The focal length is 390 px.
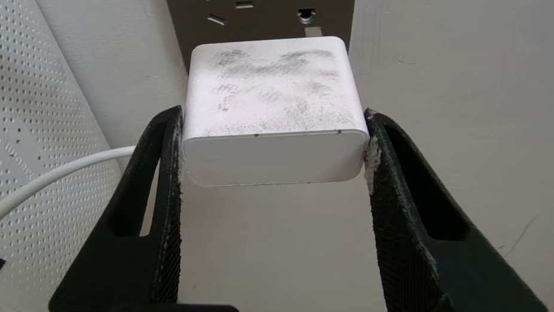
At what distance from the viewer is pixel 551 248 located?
405mm

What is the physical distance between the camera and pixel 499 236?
14.82 inches

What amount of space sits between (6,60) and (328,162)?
0.146 m

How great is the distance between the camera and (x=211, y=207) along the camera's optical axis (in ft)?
1.019

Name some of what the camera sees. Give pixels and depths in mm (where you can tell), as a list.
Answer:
- thin white cord [3, 211]
- adapter [275, 109]: 127 mm

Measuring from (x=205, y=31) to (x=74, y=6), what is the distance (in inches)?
2.42

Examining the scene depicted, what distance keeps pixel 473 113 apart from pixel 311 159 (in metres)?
0.146

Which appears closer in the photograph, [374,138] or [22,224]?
[374,138]

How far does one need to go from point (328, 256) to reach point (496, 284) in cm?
32.9

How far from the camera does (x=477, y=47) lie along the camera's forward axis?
0.194 meters

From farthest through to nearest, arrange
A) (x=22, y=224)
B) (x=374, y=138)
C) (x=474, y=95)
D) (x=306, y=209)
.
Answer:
(x=306, y=209) → (x=474, y=95) → (x=22, y=224) → (x=374, y=138)

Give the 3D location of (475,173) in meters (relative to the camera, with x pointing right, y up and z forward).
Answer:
(0.138, -0.012, 0.288)

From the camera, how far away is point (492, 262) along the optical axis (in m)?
0.084

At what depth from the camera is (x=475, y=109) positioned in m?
0.231

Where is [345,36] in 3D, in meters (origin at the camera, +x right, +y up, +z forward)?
(0.030, 0.055, 0.179)

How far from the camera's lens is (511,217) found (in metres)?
0.346

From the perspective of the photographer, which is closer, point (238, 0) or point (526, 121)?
point (238, 0)

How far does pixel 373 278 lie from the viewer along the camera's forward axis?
457 mm
